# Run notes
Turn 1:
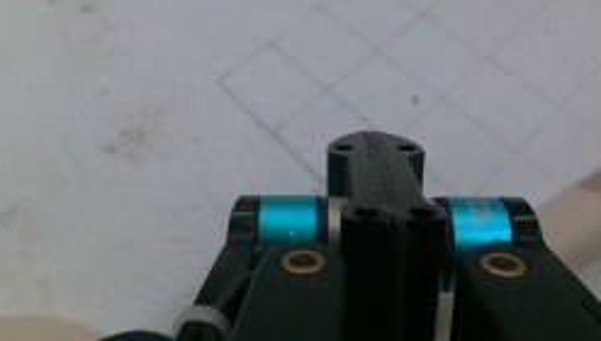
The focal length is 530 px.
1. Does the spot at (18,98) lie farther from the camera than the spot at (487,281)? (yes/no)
yes
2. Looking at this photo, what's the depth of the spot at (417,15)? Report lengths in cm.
The camera is 15.5 centimetres from the spot at (417,15).
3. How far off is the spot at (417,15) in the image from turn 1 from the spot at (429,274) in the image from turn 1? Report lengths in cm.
Approximately 10.3 centimetres.
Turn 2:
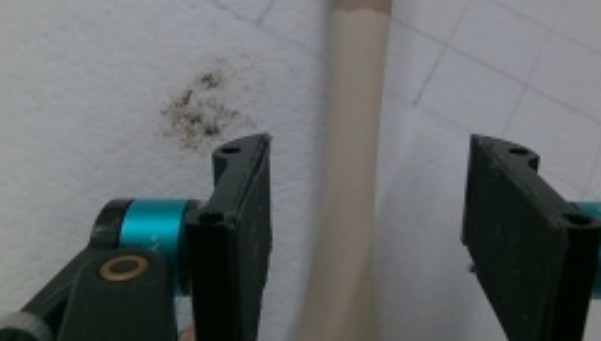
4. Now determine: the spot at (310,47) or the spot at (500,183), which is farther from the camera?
Looks like the spot at (310,47).
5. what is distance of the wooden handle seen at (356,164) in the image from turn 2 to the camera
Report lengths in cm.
Roughly 13.3 centimetres.
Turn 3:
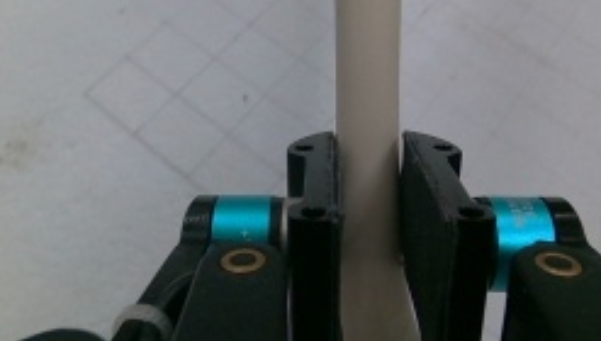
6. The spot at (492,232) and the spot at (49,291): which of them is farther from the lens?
The spot at (49,291) is the farther one.
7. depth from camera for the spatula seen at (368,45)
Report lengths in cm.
Approximately 9.8 centimetres.
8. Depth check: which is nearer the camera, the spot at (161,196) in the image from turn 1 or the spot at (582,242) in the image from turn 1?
Should be the spot at (582,242) in the image from turn 1.
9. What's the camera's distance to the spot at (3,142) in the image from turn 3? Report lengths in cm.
Roughly 17.3 centimetres.
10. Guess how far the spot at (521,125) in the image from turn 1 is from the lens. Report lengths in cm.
I'd estimate 13.4 centimetres.
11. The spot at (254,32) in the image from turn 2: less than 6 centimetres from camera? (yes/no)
no
